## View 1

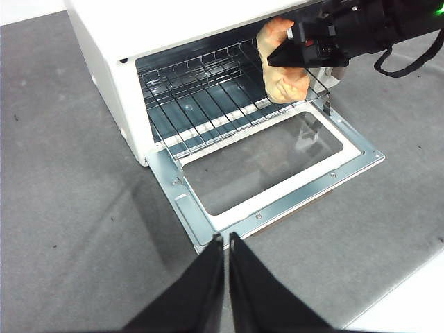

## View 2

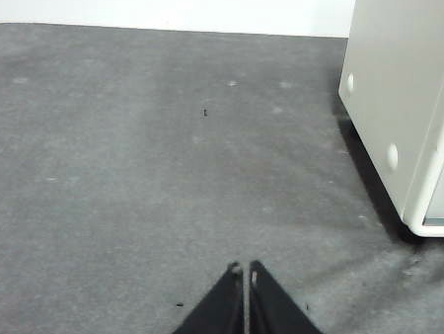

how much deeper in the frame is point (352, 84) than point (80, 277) Approximately 112 mm
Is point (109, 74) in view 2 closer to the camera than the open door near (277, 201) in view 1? No
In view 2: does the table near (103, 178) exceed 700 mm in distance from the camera No
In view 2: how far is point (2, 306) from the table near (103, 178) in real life Approximately 125 mm
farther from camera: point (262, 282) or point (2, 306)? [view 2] Point (2, 306)
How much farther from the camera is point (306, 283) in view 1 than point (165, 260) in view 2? 90 mm
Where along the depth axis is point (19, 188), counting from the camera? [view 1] Approximately 432 mm
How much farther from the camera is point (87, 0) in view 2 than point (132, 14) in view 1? 350 mm
